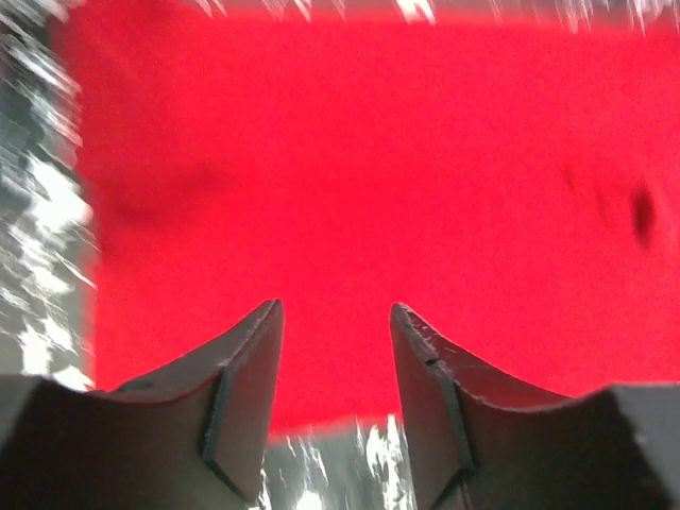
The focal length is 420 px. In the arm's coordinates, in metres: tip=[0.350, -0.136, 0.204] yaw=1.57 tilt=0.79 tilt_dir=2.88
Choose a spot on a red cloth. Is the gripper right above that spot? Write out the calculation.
Red cloth: at (478, 175)
Where the gripper would land: (280, 257)
Error right in the picture ≈ 0.166 m
Error up in the picture ≈ 0.068 m
Picture right, in the arm's axes = (cos(yaw), sin(yaw)) = (cos(1.57), sin(1.57)) = (0.001, 1.000)
Picture up, in the arm's axes = (-sin(yaw), cos(yaw)) = (-1.000, 0.001)
Move = error right · picture right + error up · picture up = 0.166 · (0.001, 1.000) + 0.068 · (-1.000, 0.001) = (-0.068, 0.166) m
New position = tip + move = (0.350, -0.136) + (-0.068, 0.166) = (0.282, 0.030) m
Distance to move = √((-0.068)² + 0.166²) = 0.179 m
Lined up (within 0.02 m)? 0.179 ≥ 0.02, so no
